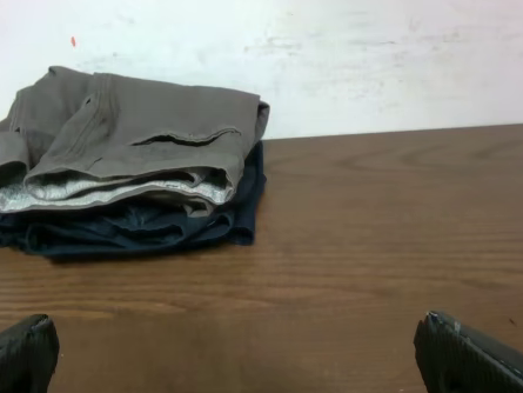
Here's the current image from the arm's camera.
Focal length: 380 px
Looking through the camera, the black garment at (136, 226) is about 13.8in away.
The fingertips would come level with the grey garment at (106, 138) after a forward move of 13.2in.
Relative to the end effector, the black garment at (136, 226) falls on the left.
